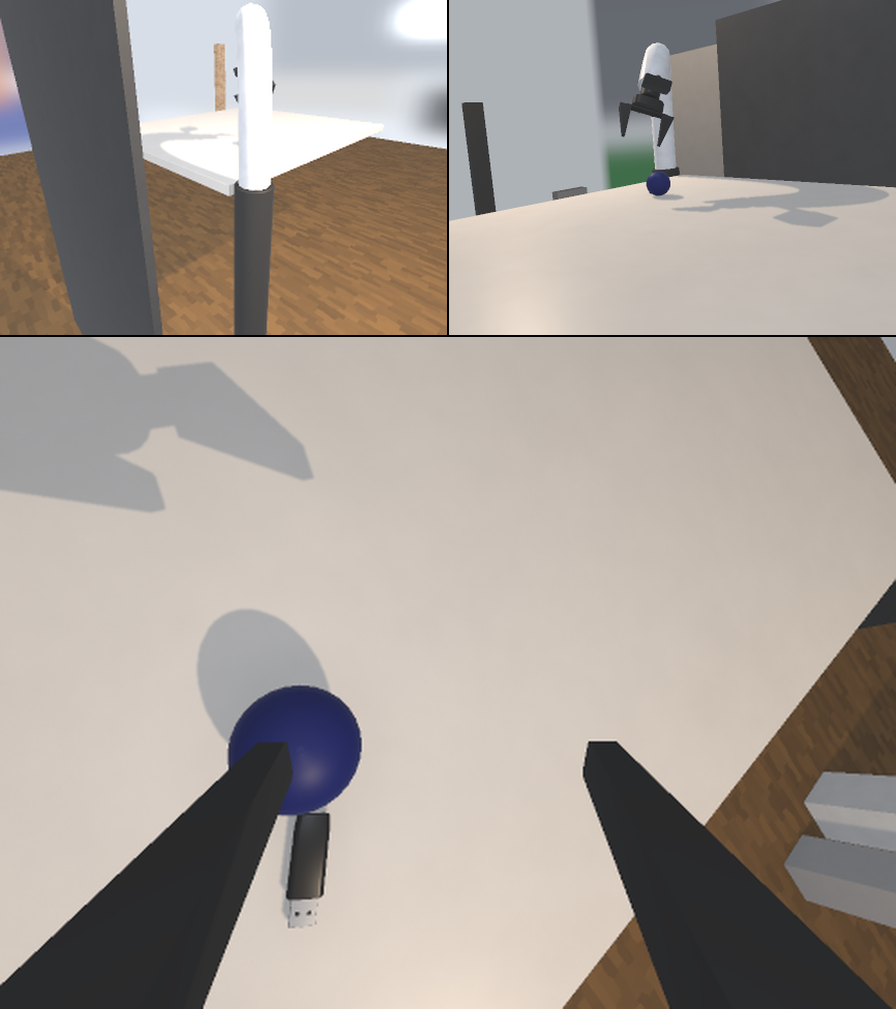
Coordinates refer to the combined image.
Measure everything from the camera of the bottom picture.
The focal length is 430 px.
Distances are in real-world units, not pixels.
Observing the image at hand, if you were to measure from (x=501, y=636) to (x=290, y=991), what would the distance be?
212 millimetres

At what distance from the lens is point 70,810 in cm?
19.2

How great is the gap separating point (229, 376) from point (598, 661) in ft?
0.957

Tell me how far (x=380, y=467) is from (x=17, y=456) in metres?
0.176

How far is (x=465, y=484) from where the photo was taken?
0.283m

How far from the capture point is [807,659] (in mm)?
386

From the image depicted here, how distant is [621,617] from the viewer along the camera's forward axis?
31.5cm

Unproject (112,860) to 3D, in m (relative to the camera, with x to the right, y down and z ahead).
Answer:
(-0.144, 0.079, 0.195)

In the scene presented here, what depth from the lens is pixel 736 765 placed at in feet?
1.100

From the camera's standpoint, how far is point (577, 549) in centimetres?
30.9

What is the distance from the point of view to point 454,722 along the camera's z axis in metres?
0.258

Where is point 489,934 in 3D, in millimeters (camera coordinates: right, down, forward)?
(23, 142, 250)

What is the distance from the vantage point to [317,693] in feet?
0.629
